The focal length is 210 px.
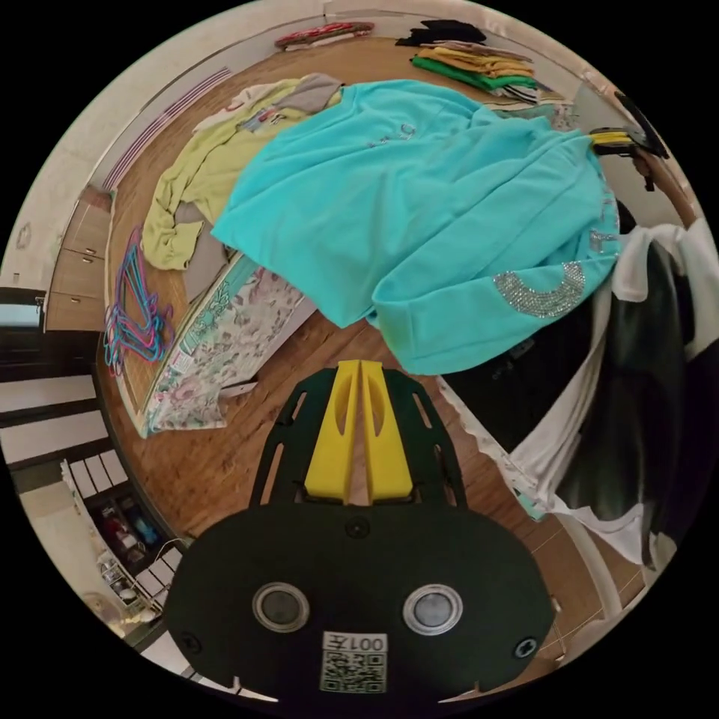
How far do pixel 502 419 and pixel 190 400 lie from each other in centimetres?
85.1

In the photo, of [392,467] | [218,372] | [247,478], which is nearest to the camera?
[392,467]

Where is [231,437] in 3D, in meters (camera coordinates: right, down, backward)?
(-0.937, 0.512, -1.272)

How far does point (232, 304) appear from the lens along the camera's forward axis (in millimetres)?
426

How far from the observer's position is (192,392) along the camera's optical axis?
1.802ft

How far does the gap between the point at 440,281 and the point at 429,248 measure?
1.54 inches

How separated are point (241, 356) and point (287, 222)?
19.20 inches

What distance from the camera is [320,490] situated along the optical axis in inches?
2.38

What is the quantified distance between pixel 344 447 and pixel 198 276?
0.529 metres

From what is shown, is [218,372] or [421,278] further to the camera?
[218,372]

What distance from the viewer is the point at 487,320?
0.627 feet

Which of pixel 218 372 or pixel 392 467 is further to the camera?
pixel 218 372

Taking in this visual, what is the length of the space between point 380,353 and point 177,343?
85.2cm

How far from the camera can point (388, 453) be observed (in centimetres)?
7.2

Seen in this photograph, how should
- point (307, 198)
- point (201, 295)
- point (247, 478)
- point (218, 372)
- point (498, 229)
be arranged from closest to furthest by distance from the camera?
point (498, 229) → point (307, 198) → point (201, 295) → point (218, 372) → point (247, 478)

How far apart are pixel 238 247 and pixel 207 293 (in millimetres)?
142

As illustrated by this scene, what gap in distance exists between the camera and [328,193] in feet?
0.837

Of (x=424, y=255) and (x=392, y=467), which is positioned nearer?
(x=392, y=467)

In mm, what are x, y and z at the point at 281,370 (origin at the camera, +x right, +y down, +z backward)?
(-467, 31, -1149)

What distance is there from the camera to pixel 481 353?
8.27 inches

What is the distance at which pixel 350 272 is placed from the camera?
0.881 ft

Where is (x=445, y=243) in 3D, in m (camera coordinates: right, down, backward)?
(0.089, -0.131, -0.194)

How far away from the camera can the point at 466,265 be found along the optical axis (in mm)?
197
